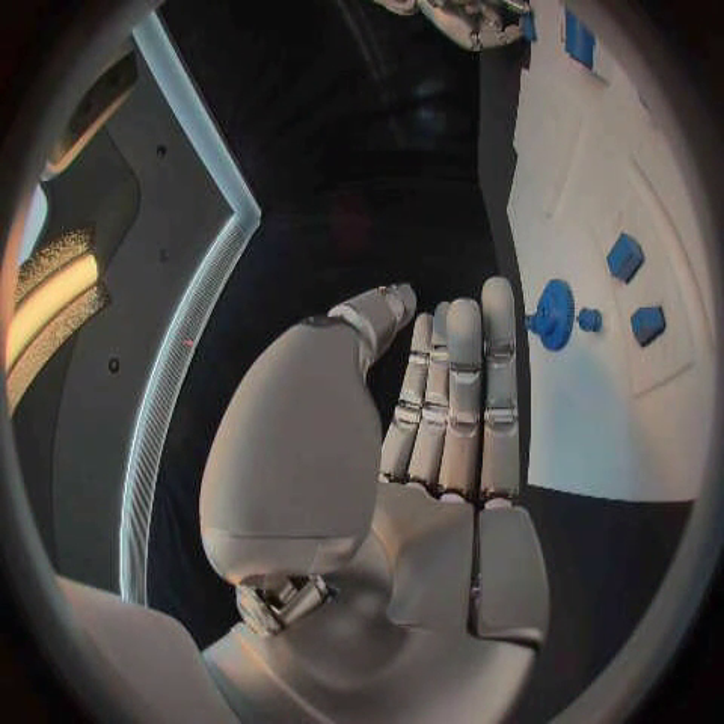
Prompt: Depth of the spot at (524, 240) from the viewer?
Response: 23.4 centimetres

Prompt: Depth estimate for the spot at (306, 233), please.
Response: 100.7 centimetres

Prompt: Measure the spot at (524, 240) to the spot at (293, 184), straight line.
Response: 133.2 centimetres

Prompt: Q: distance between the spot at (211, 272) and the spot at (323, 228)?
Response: 84.0 centimetres

